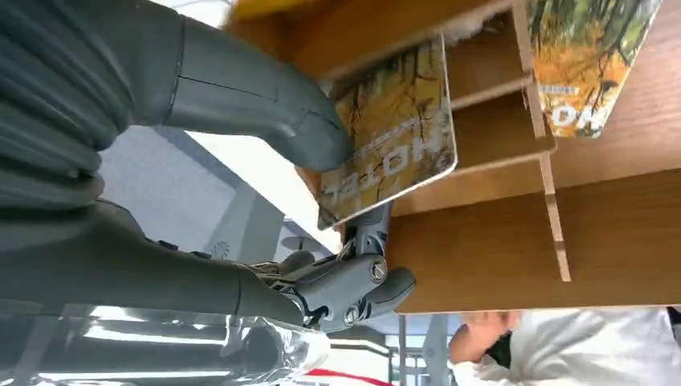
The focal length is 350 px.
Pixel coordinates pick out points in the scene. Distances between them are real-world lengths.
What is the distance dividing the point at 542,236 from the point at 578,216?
0.85 inches

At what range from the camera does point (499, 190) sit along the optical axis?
0.22 metres

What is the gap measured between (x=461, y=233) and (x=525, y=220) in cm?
3.9

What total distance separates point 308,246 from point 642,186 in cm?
242.6

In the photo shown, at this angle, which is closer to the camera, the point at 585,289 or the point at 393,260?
the point at 585,289

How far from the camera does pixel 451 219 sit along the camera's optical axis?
9.44 inches

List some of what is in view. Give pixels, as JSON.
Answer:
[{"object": "card", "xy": [391, 133]}]

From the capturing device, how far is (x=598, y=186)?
198mm

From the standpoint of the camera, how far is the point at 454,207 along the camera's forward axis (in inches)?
9.61

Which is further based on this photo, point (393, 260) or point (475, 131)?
point (393, 260)

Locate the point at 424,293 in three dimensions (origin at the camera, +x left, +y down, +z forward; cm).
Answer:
(-5.3, 6.2, 21.9)

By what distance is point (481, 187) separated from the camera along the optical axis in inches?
8.88

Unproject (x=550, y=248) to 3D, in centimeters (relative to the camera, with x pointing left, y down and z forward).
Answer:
(-11.7, 3.0, 19.3)

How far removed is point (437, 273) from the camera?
8.75 inches

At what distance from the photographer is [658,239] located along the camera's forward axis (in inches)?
6.59

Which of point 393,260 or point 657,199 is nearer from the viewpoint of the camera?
point 657,199

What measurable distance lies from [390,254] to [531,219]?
3.68 inches

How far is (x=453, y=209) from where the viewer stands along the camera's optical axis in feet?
0.80
